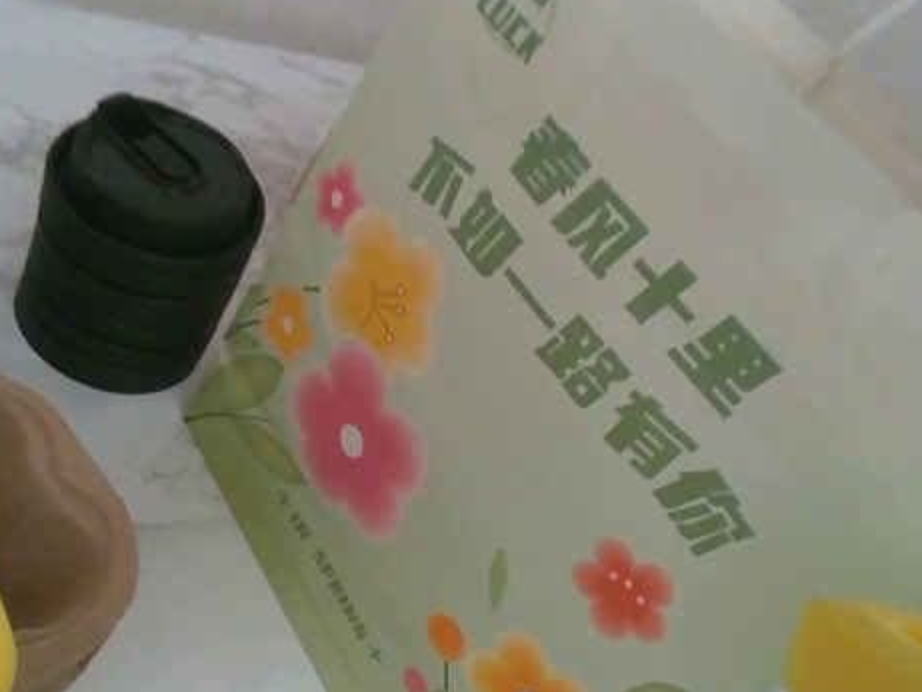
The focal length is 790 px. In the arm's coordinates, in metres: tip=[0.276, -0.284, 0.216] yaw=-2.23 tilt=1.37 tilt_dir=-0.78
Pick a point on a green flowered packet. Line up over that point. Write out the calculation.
Green flowered packet: at (603, 373)
Going straight down, the gripper lands: below the image
Offset right in the image ≈ 0.068 m
Offset up in the image ≈ 0.102 m
Image right, in the arm's axes = (cos(yaw), sin(yaw)) = (cos(-2.23), sin(-2.23)) = (-0.612, -0.790)
Image up, in the arm's axes = (-sin(yaw), cos(yaw)) = (0.790, -0.612)
Move = offset right * image right + offset up * image up = 0.068 * (-0.612, -0.790) + 0.102 * (0.790, -0.612) = (0.039, -0.116) m
Target = tip + move = (0.276, -0.284) + (0.039, -0.116) = (0.315, -0.400) m
Distance to move = sqrt(0.039^2 + (-0.116)^2) = 0.122 m
Lined up to begin with (within 0.02 m)? 0.122 >= 0.02, so no
